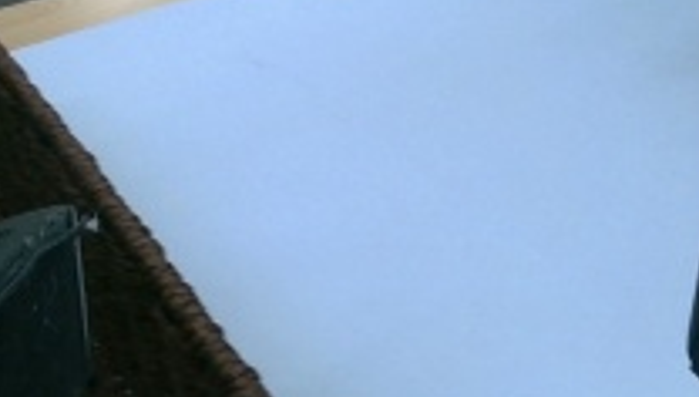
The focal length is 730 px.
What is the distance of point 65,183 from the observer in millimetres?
195

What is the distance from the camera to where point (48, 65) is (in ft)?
1.405

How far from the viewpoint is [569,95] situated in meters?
0.441

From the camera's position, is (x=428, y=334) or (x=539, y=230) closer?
(x=428, y=334)

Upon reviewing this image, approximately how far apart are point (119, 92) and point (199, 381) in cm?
29.2

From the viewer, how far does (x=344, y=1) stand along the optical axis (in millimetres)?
511

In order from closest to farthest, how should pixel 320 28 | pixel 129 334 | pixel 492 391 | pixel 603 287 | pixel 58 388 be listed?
pixel 58 388 < pixel 129 334 < pixel 492 391 < pixel 603 287 < pixel 320 28

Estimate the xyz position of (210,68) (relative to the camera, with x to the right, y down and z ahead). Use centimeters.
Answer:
(-8.4, -7.8, 43.5)

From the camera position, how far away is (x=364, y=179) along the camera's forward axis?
1.217 feet

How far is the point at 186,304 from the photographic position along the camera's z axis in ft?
0.507

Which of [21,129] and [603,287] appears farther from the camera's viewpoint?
[603,287]

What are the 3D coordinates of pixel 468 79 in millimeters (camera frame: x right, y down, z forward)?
(72, -72, 446)

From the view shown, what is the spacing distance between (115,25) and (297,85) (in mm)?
134

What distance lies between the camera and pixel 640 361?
30.0cm

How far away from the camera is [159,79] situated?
424 mm

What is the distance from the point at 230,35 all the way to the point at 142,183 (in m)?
0.148

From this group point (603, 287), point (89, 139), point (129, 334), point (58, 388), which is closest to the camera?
point (58, 388)

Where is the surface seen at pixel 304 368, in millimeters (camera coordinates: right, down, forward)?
(-18, 66, 285)

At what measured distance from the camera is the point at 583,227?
356 mm

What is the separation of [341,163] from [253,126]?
5.6 cm

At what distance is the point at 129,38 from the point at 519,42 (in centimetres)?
25.2

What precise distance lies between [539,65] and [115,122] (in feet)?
0.854

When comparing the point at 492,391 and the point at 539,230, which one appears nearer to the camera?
the point at 492,391
